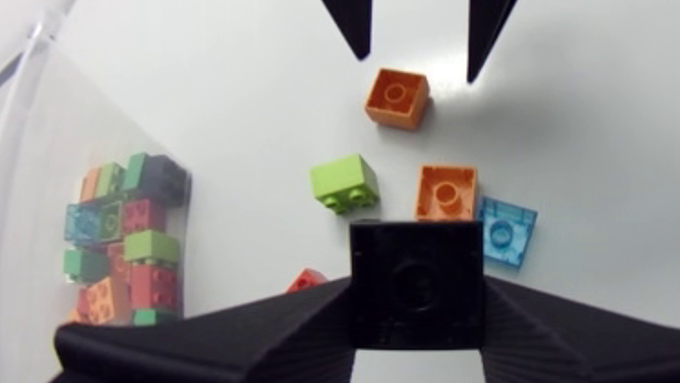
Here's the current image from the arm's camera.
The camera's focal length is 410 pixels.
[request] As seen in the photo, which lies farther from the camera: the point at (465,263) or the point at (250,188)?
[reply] the point at (250,188)
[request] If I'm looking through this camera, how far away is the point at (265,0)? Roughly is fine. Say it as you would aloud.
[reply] three hundred ninety-three millimetres
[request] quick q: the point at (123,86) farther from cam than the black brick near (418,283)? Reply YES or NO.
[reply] YES
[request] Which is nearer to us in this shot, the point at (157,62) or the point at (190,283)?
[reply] the point at (190,283)
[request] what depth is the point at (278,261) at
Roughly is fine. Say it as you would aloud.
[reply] two hundred ninety millimetres
